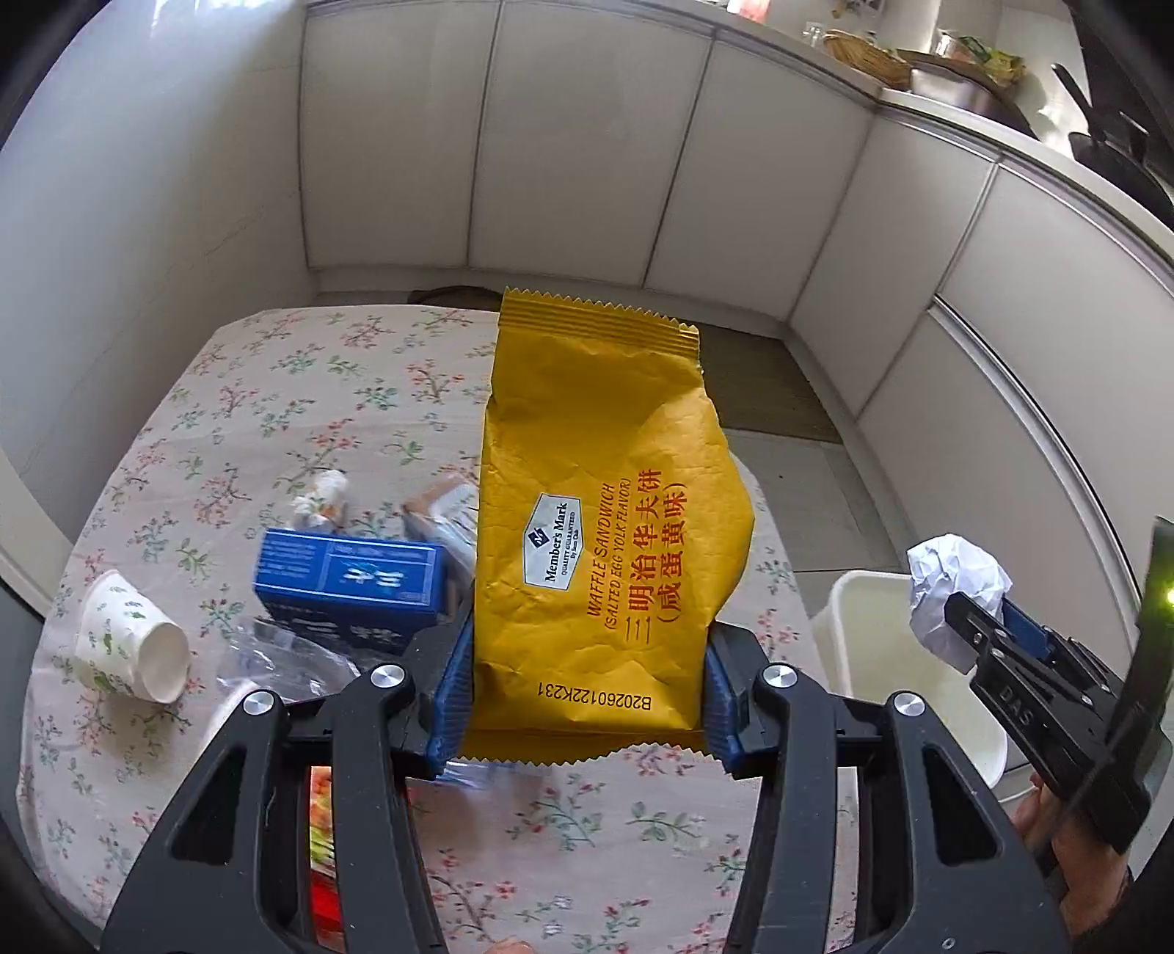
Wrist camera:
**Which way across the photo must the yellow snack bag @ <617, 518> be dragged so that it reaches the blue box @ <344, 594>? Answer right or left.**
left

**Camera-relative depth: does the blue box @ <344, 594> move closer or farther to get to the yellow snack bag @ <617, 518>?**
closer

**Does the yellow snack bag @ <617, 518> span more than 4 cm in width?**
yes

